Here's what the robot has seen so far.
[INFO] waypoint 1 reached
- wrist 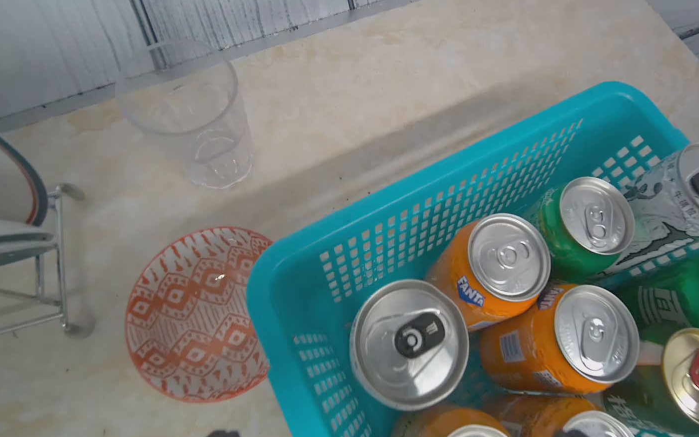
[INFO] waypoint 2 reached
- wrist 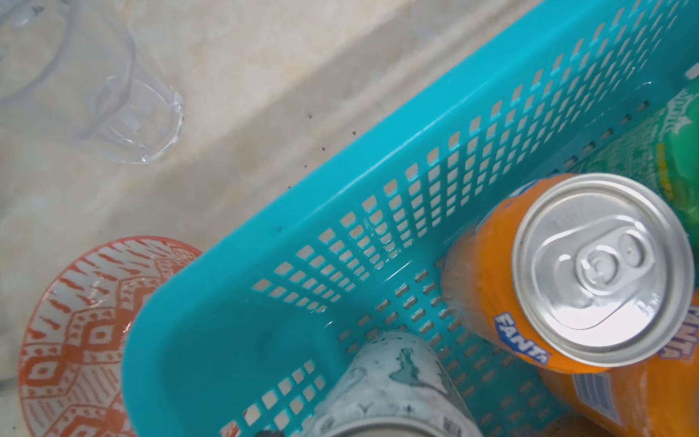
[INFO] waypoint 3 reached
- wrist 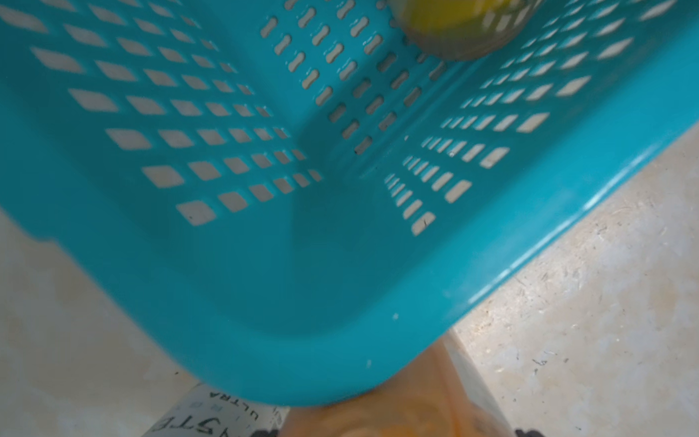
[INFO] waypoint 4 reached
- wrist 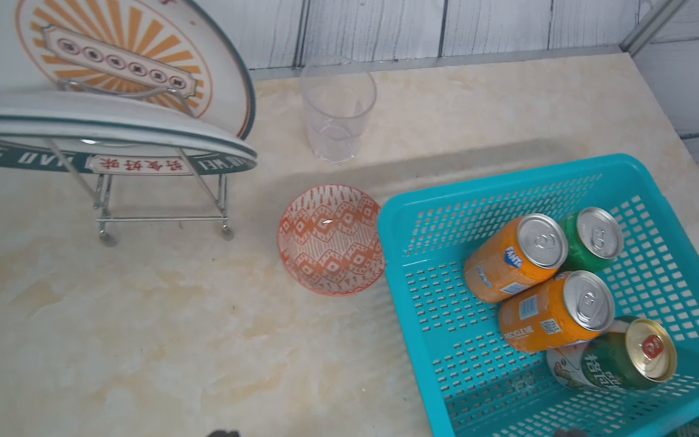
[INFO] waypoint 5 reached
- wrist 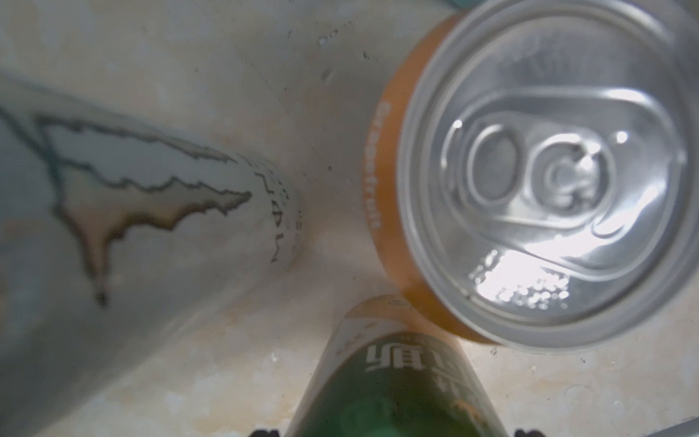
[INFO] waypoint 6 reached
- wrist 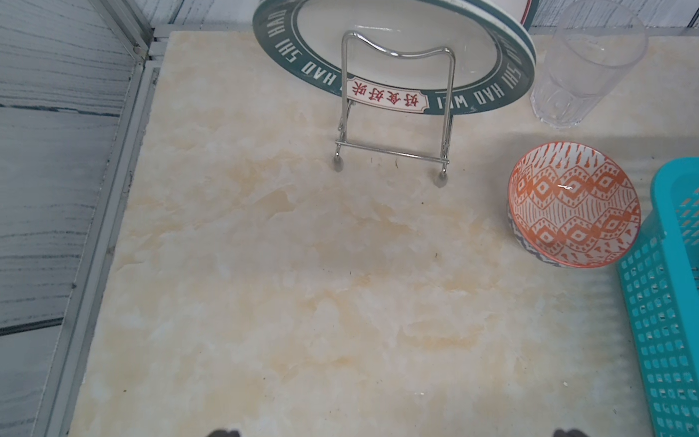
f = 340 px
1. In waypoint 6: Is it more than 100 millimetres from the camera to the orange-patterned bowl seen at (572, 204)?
yes
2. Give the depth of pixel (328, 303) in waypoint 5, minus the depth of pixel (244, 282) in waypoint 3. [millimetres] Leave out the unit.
94
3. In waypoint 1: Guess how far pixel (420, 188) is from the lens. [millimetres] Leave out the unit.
228
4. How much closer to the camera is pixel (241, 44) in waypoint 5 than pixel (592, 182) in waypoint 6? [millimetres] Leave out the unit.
136
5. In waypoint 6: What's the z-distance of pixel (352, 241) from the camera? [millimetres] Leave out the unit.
335
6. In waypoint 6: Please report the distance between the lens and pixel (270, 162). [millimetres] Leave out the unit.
379
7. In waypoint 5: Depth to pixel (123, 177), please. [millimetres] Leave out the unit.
56
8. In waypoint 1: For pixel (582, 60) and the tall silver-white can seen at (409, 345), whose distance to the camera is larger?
pixel (582, 60)
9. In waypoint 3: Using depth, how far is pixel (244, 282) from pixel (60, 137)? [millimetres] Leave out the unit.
41
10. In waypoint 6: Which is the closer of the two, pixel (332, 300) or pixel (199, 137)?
pixel (332, 300)
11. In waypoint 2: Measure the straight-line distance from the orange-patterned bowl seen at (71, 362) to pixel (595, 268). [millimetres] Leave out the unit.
245
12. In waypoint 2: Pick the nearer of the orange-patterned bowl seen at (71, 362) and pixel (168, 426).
pixel (168, 426)
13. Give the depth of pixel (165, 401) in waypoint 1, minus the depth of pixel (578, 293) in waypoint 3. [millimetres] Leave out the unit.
113
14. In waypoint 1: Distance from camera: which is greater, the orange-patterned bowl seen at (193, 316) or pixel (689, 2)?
pixel (689, 2)
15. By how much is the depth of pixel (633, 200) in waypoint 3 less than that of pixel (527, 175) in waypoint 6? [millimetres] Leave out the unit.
164
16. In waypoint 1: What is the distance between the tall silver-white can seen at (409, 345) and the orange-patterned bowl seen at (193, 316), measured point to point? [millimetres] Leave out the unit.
198
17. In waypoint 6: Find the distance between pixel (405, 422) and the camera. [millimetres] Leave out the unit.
268
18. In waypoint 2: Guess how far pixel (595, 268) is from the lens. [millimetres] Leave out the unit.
88
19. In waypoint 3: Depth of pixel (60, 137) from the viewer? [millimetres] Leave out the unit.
69
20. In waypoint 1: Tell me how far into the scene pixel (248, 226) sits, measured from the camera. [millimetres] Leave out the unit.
319
